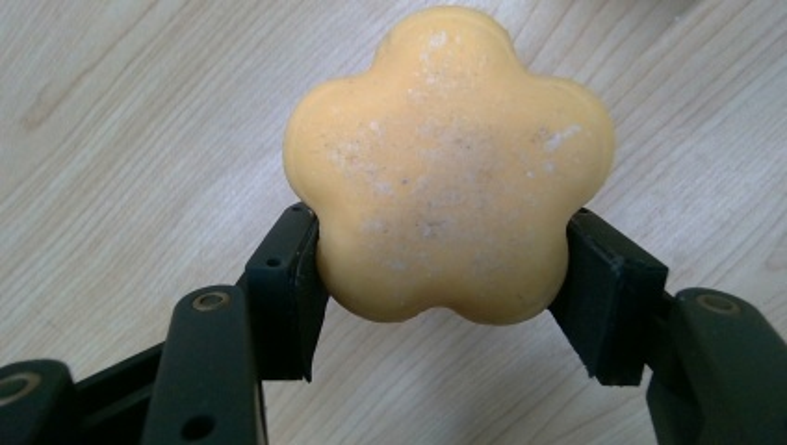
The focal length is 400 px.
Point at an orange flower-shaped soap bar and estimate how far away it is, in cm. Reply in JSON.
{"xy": [450, 149], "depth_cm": 6.1}
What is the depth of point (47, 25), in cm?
13.8
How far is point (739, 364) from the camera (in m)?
0.051
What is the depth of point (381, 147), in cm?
6.2
